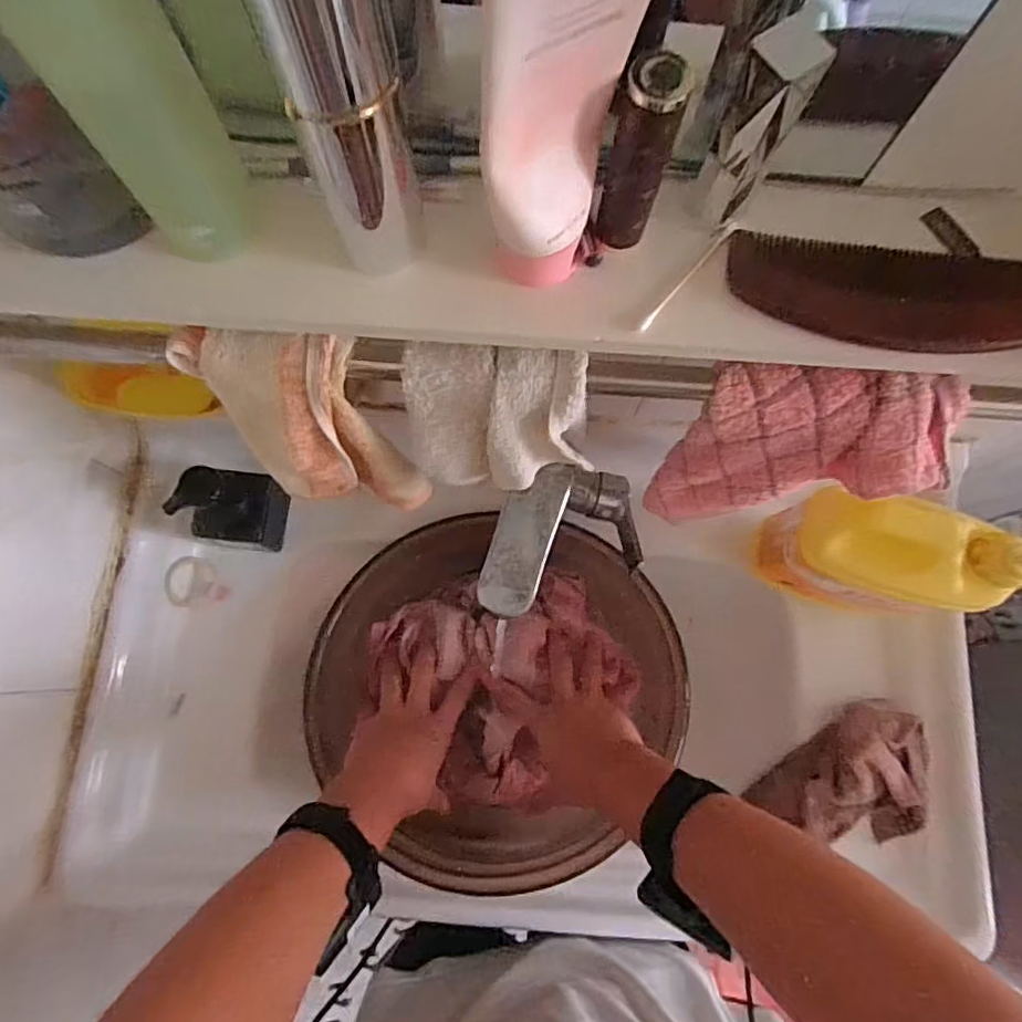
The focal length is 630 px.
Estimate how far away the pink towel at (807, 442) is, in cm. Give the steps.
Edges: (674, 446), (968, 412)
Actual size ≈ 19.9 cm
Apparent size = sqrt((968 - 674)^2 + (446 - 412)^2) = 296 px
Depth = focal length * actual size / apparent size = 630 * 19.9 / 296 = 42.4 cm
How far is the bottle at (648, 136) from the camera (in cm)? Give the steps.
Edges: (667, 49), (611, 248)
Actual size ≈ 8.2 cm
Apparent size = sqrt((667 - 611)^2 + (248 - 49)^2) = 207 px
Depth = focal length * actual size / apparent size = 630 * 8.2 / 207 = 25.0 cm
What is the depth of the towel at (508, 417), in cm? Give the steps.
Edges: (407, 414), (586, 414)
Actual size ≈ 10.8 cm
Apparent size = 586 - 407 = 179 px
Depth = focal length * actual size / apparent size = 630 * 10.8 / 179 = 38.0 cm
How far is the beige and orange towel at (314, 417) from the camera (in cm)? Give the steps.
Edges: (168, 340), (427, 500)
Actual size ≈ 20.3 cm
Apparent size = sqrt((427 - 168)^2 + (500 - 340)^2) = 304 px
Depth = focal length * actual size / apparent size = 630 * 20.3 / 304 = 42.1 cm
